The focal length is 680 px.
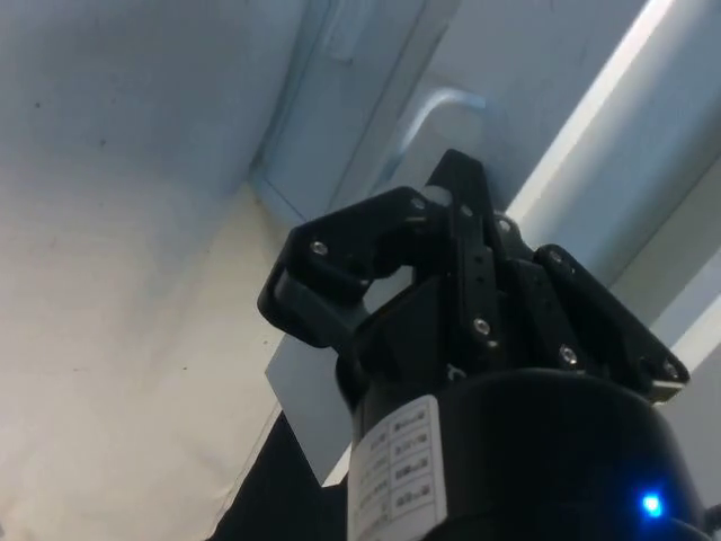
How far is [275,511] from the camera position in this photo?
104.5cm

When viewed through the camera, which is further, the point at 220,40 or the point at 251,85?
the point at 251,85

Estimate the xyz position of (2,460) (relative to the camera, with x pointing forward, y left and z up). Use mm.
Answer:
(626, 326, -161)

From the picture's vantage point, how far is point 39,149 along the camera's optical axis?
0.437m

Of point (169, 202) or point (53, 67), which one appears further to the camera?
point (169, 202)

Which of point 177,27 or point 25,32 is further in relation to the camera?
point 177,27

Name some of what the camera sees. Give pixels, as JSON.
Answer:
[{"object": "handle", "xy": [441, 98]}]

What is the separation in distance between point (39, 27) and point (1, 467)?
1.388 feet

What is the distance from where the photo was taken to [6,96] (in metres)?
0.400

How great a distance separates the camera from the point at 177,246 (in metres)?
0.578

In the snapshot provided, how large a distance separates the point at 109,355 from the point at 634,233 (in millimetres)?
462

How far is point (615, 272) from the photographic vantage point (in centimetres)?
38.0

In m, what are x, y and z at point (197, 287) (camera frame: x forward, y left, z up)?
(0.637, 0.153, -0.005)

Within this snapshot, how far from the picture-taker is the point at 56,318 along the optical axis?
1.803ft

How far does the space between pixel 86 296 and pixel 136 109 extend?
0.562ft

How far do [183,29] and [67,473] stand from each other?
19.18 inches

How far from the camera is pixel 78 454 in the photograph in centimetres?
70.4

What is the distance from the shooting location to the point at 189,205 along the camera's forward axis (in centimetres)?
55.5
